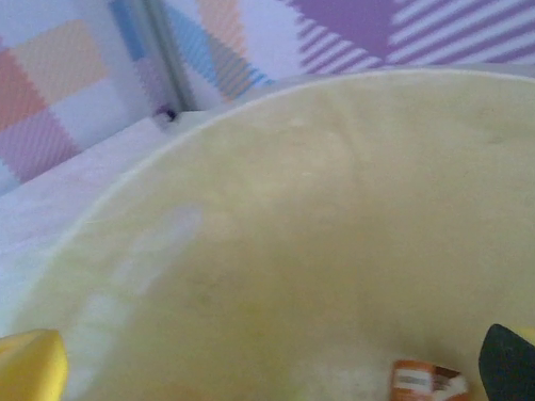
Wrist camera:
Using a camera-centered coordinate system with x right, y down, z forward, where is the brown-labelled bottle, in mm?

(116, 150, 301)

